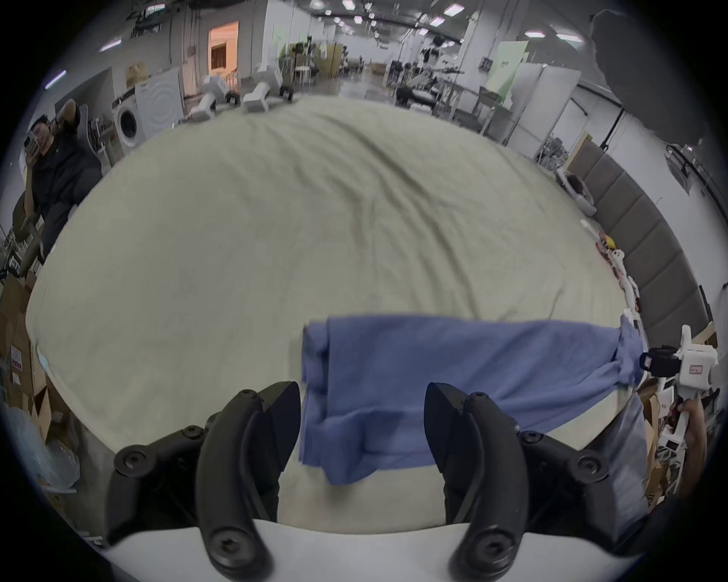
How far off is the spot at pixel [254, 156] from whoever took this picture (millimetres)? It's about 297 mm away.
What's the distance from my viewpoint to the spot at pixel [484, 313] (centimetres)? 20.8 cm or so.
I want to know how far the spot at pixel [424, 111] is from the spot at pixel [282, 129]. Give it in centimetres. The distance is about 328.6 cm.
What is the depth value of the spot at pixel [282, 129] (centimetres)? It's 38.2 cm away.
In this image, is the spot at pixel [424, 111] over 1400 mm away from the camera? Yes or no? yes
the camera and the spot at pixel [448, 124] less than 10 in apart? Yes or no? no
